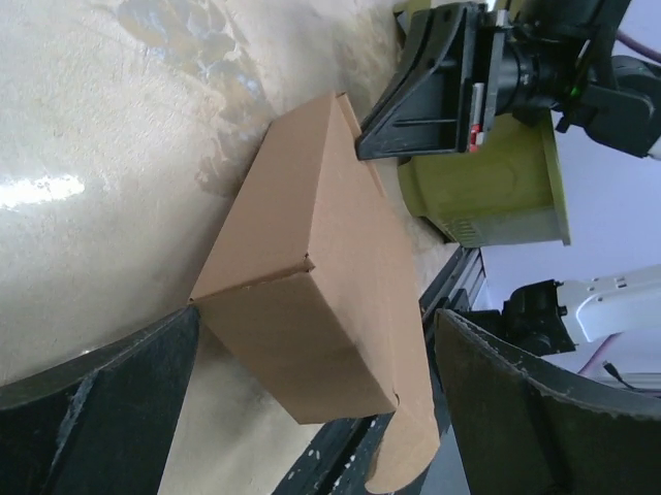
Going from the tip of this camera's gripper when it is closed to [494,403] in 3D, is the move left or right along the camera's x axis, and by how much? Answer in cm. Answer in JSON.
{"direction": "right", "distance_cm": 4.5}

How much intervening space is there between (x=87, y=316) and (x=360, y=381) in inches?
4.44

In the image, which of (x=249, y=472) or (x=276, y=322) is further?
(x=249, y=472)

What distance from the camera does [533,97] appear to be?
0.318m

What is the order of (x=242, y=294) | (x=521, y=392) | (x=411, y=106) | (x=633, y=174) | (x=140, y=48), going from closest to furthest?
(x=521, y=392), (x=242, y=294), (x=140, y=48), (x=411, y=106), (x=633, y=174)

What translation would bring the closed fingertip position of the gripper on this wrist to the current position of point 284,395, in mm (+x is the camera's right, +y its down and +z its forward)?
(-15, 39, 29)

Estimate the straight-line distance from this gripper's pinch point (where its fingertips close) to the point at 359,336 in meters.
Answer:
0.022

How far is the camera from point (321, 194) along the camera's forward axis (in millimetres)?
172

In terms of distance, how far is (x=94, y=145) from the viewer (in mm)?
171

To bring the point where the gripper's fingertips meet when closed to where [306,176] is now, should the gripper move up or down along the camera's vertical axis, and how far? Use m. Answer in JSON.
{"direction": "up", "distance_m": 0.058}

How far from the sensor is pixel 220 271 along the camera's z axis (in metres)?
0.150

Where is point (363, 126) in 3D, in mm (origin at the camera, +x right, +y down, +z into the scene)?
(19, -91, 295)

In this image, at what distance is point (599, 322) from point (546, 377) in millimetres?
447

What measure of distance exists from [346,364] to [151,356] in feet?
0.244

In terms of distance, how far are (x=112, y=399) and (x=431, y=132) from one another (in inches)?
10.79

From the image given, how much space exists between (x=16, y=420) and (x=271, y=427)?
0.643 feet

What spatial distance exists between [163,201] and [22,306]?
0.076 metres

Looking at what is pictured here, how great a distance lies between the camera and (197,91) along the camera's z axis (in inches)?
8.90

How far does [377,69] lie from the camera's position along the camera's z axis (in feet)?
1.555

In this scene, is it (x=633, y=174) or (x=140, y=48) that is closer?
(x=140, y=48)

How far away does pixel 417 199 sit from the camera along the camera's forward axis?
0.493 m

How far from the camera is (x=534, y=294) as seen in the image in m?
0.500

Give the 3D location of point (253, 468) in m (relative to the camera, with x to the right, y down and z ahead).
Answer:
(-0.047, 0.123, 0.225)

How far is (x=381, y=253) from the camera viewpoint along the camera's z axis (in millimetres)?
240

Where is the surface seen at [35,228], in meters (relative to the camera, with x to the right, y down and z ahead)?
(-0.112, -0.008, 0.148)

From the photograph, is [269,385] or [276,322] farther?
[269,385]

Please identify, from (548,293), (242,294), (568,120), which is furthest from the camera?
(548,293)
